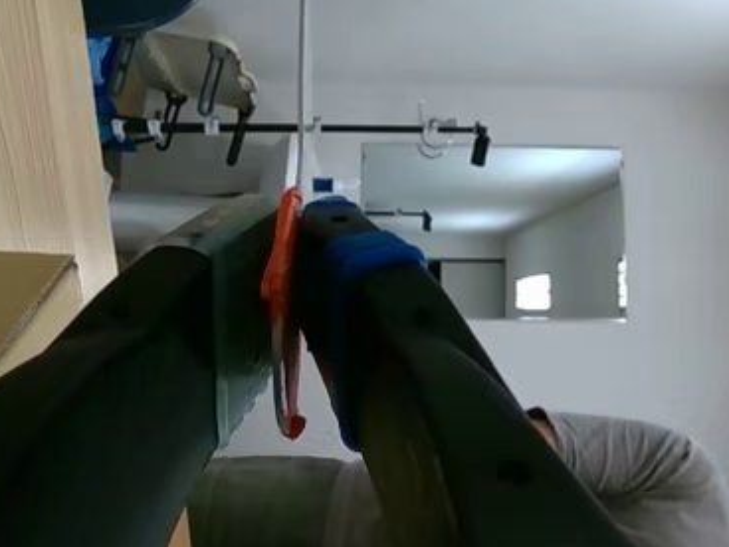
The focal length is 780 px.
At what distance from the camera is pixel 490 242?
9.112 ft

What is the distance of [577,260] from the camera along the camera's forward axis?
105.42 inches

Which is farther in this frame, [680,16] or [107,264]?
[680,16]

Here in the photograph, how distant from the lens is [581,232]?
2.655m

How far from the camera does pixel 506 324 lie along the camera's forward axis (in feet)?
8.071

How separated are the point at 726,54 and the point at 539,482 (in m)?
2.387

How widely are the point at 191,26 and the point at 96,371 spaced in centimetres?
212.7

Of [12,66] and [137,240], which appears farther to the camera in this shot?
[137,240]

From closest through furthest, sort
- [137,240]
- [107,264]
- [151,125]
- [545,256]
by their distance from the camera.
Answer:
[107,264] < [151,125] < [137,240] < [545,256]

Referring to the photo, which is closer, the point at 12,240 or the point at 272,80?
the point at 12,240

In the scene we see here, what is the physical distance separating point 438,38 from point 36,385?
7.049 feet

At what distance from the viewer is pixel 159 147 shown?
7.718ft

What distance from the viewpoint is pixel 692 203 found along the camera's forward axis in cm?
243.1

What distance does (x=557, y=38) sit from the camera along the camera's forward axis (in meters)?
2.080

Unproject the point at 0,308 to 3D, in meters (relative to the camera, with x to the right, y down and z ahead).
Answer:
(-0.092, 0.009, 0.197)

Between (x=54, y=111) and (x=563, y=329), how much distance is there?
7.101 feet

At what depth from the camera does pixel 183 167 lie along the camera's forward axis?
7.941ft

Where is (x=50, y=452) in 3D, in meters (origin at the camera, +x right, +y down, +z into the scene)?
(-0.027, 0.015, 0.067)

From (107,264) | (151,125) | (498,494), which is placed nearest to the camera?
(498,494)

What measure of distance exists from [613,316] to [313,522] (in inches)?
64.33

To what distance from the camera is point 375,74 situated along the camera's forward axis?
2.378 meters

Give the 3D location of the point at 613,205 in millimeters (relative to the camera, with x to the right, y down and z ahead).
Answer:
(801, -222, 2488)

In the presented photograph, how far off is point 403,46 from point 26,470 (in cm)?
221.5
